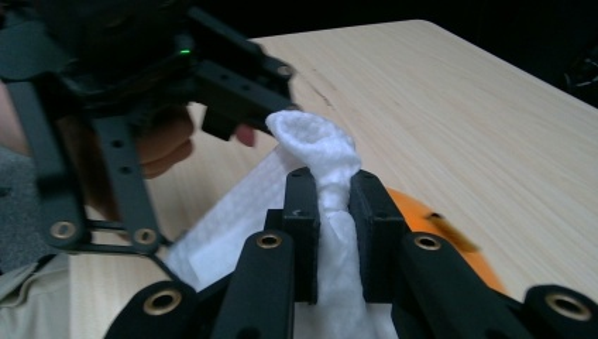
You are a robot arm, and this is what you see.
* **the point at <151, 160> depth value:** 0.167 m.
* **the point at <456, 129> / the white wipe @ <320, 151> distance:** 0.291 m.
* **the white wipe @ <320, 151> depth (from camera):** 0.111 m.
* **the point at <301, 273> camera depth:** 0.076 m.
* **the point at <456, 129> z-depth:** 0.344 m.
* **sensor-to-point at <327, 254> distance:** 0.083 m.
